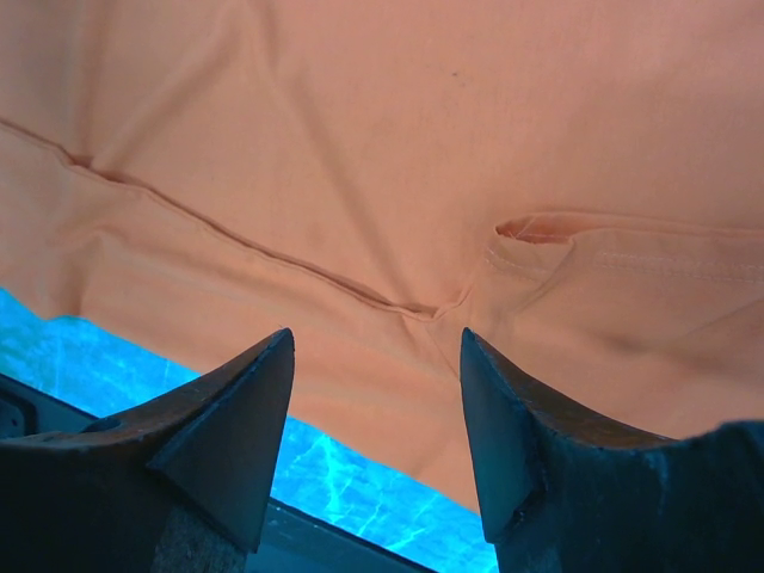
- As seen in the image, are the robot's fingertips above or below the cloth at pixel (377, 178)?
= below
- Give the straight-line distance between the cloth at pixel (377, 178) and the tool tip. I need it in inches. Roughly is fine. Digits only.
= 5
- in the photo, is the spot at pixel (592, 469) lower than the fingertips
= yes
